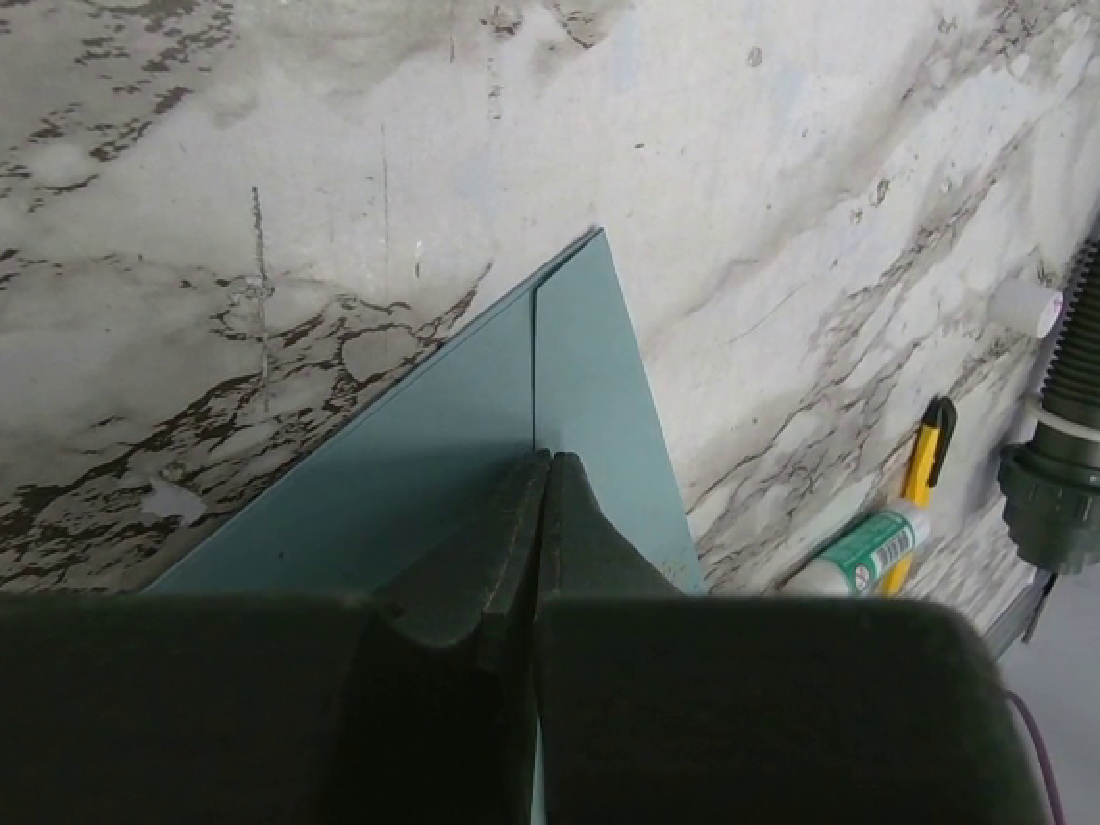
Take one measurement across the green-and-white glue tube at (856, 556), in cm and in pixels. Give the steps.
Real size: about 2.0 cm
Edges: (842, 536), (876, 583)
Size in pixels = sqrt((876 - 842)^2 + (583 - 536)^2) = 58 px
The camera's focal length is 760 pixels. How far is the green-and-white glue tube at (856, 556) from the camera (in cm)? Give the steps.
Depth = focal length * real size / size in pixels = 760 * 2.0 / 58 = 26.2 cm
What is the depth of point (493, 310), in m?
0.129
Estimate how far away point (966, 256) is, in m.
0.268
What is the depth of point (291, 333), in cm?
10.7
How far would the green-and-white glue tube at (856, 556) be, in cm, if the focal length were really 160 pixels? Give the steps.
Depth = focal length * real size / size in pixels = 160 * 2.0 / 58 = 5.5 cm
